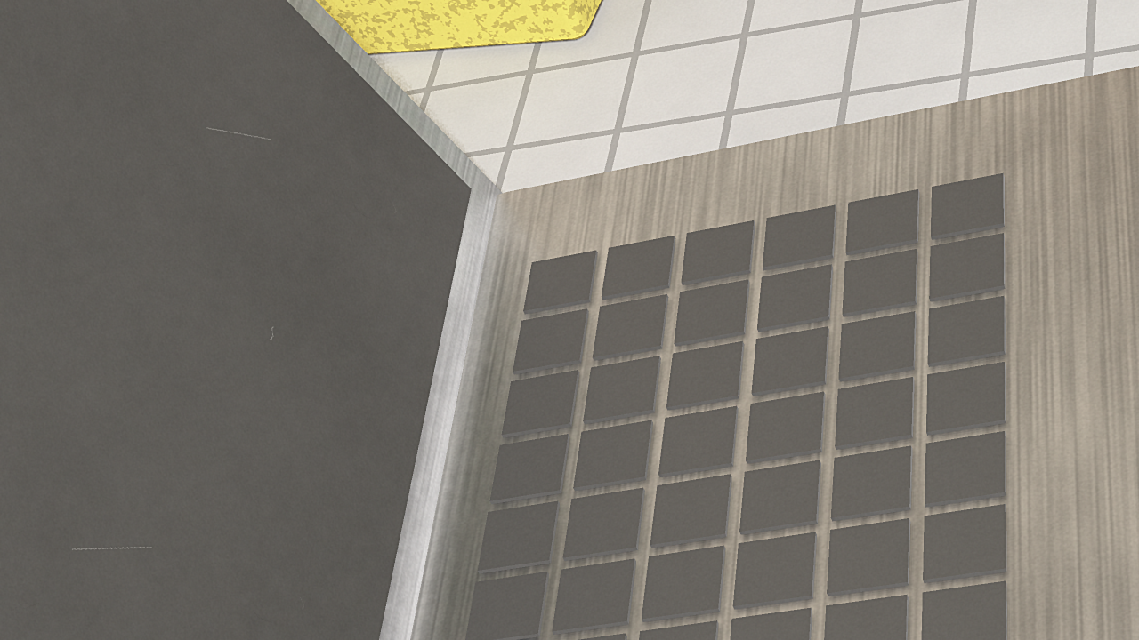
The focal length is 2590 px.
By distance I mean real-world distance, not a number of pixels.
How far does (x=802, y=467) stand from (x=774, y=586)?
0.03 metres

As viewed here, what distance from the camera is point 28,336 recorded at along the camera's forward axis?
471 millimetres

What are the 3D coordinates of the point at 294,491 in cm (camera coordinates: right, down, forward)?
(-5.5, 3.4, 51.8)

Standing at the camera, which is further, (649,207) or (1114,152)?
(649,207)

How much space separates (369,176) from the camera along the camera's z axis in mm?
582

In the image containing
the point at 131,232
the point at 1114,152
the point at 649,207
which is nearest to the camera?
the point at 131,232

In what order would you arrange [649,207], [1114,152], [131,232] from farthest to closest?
[649,207], [1114,152], [131,232]

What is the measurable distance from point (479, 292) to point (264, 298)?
80 mm

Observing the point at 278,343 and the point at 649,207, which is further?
the point at 649,207

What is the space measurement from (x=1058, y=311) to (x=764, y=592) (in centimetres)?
8.7

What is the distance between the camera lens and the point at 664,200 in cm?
60.1

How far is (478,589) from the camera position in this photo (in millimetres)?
533

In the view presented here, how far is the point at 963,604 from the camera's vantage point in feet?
1.59

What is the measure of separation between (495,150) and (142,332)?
179 mm

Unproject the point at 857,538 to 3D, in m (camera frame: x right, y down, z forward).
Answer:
(0.056, 0.043, 0.507)

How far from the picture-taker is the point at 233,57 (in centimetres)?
55.6

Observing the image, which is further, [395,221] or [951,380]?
[395,221]

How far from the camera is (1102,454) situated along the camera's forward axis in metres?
0.50

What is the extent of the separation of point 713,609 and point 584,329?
93mm

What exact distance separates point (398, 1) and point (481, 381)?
0.485ft

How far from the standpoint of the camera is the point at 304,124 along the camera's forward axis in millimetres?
568

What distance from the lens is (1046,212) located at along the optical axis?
0.55m

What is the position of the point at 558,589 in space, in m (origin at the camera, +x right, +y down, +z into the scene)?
(-0.002, 0.055, 0.525)
